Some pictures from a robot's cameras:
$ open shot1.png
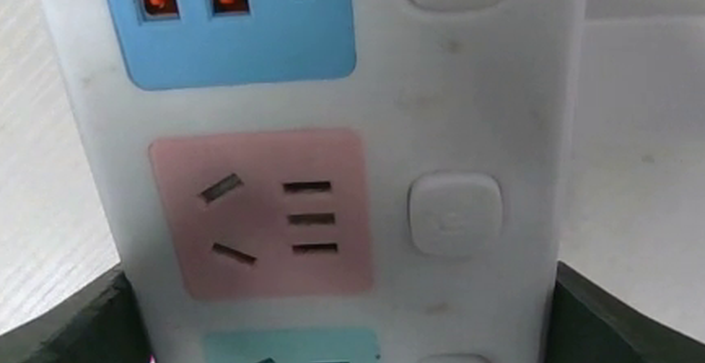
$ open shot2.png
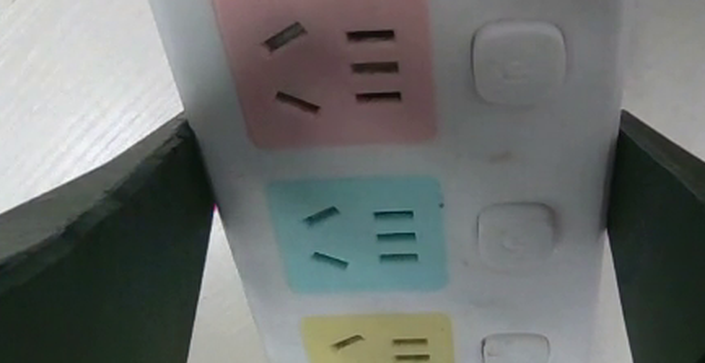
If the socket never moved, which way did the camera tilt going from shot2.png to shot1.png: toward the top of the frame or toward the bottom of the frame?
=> toward the top of the frame
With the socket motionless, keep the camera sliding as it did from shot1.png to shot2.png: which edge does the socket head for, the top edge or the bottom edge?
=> the top edge
